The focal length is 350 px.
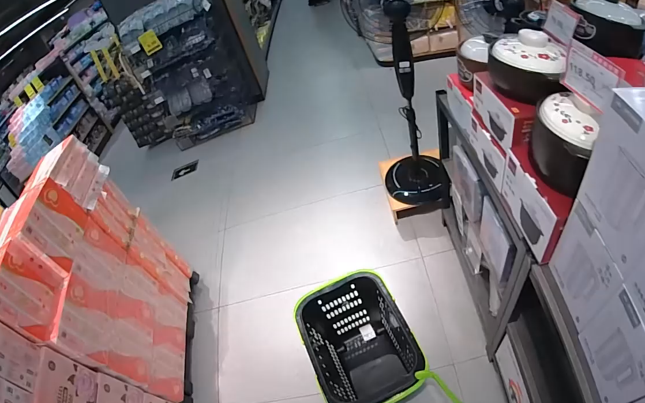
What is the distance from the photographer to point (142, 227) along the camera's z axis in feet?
5.97

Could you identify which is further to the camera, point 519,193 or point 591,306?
point 519,193

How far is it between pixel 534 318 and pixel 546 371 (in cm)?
18.3

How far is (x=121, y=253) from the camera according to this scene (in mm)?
1563

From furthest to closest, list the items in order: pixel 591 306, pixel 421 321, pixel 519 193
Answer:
1. pixel 421 321
2. pixel 519 193
3. pixel 591 306

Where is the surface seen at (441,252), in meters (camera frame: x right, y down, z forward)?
(0.666, 0.278, 1.891)

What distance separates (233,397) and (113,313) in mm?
874

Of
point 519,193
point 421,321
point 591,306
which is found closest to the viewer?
point 591,306

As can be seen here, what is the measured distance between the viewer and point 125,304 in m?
1.46

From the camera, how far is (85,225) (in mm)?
1359

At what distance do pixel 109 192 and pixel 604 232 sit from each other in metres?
1.96

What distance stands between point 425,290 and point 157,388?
4.992 ft

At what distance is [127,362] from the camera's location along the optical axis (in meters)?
1.33

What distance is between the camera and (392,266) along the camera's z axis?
6.456ft

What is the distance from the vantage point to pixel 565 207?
0.58 m

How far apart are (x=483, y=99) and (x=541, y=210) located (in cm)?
38.5

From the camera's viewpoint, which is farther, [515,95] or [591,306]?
[515,95]

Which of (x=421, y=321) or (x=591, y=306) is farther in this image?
(x=421, y=321)

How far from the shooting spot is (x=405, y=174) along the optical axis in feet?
7.21

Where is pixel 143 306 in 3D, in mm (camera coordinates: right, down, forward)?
(-937, 485, 1596)

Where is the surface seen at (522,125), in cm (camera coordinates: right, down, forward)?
(46.4, -20.3, 73.9)

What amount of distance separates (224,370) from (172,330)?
0.39 metres

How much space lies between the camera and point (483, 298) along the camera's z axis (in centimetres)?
147.7
